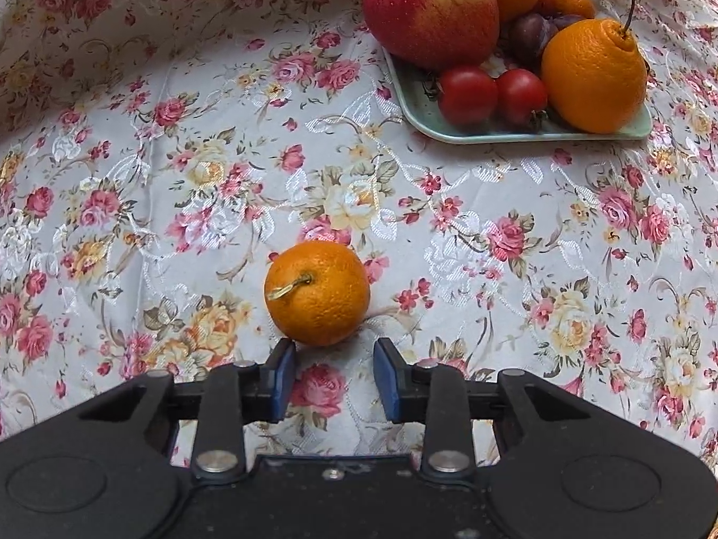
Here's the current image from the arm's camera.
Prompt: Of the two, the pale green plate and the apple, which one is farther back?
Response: pale green plate

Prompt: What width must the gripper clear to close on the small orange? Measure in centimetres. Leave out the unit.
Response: 3.6

